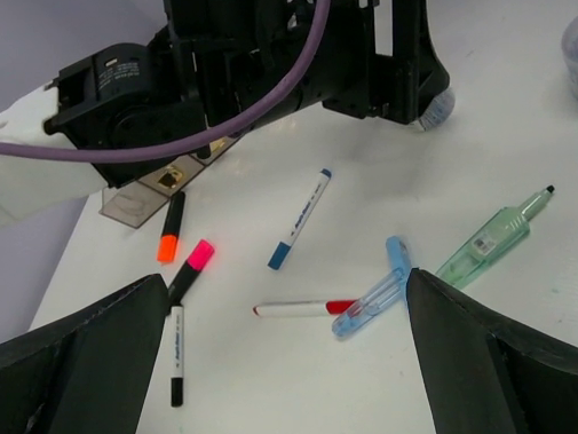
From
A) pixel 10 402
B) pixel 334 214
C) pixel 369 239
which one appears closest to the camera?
pixel 10 402

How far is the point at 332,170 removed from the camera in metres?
0.494

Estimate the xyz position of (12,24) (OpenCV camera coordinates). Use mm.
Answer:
(-463, -322, 767)

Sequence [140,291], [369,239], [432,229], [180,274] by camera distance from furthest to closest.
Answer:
[180,274], [369,239], [432,229], [140,291]

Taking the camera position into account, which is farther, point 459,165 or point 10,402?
point 459,165

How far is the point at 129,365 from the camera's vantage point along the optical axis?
117 mm

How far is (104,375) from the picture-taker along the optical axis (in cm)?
10.3

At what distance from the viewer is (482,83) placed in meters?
0.419

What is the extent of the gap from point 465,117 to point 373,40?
148 mm

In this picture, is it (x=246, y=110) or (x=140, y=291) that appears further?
(x=246, y=110)

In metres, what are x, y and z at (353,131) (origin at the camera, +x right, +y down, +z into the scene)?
(0.071, -0.094, 0.498)

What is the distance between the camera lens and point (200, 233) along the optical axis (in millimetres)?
595

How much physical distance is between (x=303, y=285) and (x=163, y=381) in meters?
0.215

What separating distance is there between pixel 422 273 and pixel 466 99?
341 millimetres

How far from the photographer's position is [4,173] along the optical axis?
0.262m

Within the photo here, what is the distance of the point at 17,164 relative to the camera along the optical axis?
261 mm

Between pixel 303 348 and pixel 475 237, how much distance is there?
0.185m

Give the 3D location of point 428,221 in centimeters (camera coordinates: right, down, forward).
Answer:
(12.3, 0.4, 39.6)

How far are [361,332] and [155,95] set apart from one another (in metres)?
0.258

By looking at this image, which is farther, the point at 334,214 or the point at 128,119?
the point at 334,214

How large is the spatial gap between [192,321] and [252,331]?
9.9 cm

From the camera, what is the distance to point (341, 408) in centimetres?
37.6

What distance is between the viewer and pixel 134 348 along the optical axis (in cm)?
12.0
